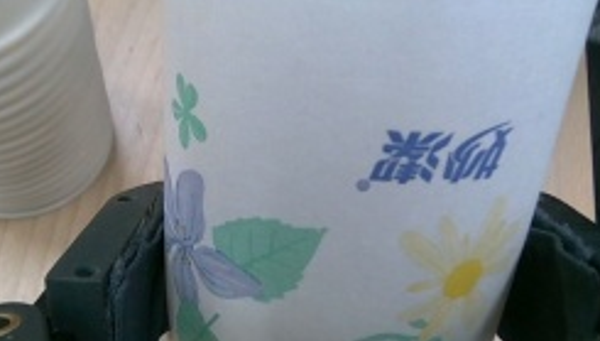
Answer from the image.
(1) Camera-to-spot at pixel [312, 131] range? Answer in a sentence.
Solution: The spot at pixel [312, 131] appears at a camera distance of 0.059 m.
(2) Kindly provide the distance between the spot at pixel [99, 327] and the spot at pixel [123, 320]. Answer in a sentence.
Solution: Going straight from the spot at pixel [99, 327] to the spot at pixel [123, 320] covers 0.005 m.
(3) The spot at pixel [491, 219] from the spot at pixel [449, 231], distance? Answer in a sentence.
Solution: The direct distance between the spot at pixel [491, 219] and the spot at pixel [449, 231] works out to 0.006 m.
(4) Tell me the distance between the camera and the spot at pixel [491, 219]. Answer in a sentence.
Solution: The range from the camera to the spot at pixel [491, 219] is 0.068 m.
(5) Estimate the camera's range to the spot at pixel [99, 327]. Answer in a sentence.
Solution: Measured from the camera, the spot at pixel [99, 327] is 0.069 m away.
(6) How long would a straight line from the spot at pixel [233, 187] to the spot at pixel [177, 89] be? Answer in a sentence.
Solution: The Euclidean distance from the spot at pixel [233, 187] to the spot at pixel [177, 89] measures 0.015 m.
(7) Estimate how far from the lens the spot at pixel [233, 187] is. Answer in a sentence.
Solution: Measured from the camera, the spot at pixel [233, 187] is 0.065 m away.
